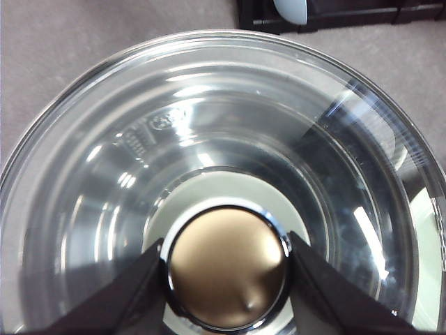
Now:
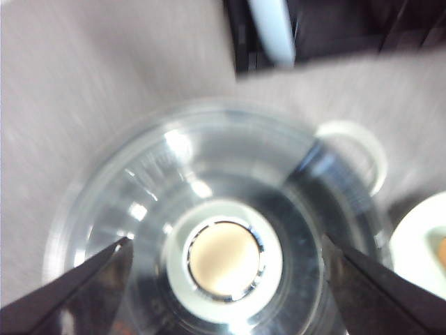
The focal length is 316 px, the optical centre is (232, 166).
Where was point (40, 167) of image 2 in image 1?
[15, 128]
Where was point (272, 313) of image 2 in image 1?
hidden
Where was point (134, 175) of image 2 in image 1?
[119, 136]
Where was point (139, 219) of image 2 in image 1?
[126, 189]
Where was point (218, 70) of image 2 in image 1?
[218, 26]
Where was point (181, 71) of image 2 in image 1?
[176, 26]
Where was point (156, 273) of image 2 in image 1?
[145, 250]
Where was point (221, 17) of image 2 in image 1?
out of view
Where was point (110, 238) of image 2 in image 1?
[92, 209]
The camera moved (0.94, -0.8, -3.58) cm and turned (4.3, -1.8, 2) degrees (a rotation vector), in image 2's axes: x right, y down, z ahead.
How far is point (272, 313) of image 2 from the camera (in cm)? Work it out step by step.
In image 1: hidden, so can't triangulate
Depth by eye ≈ 31.2 cm
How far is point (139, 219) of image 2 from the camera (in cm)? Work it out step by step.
In image 1: (126, 189)
Lens distortion: small
With the camera's turn undone = (126, 189) rotated by (-4.3, 1.8, -2) degrees = (137, 216)
Disparity in y = 216 - 219 = -3 px, too small to triangulate
Depth by eye ≈ 28.7 cm
